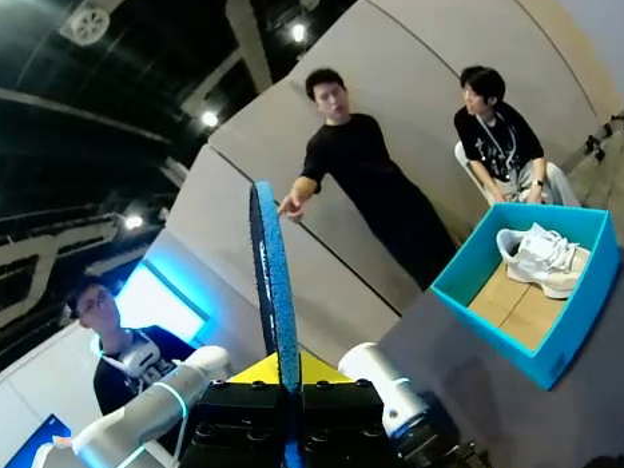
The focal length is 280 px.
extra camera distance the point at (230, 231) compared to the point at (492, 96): 0.7 m.
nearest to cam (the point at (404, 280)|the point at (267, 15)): The point at (404, 280).
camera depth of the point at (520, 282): 0.5 m.
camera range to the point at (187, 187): 1.7 m.
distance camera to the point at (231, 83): 4.6 m.
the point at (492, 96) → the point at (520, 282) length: 1.0 m.
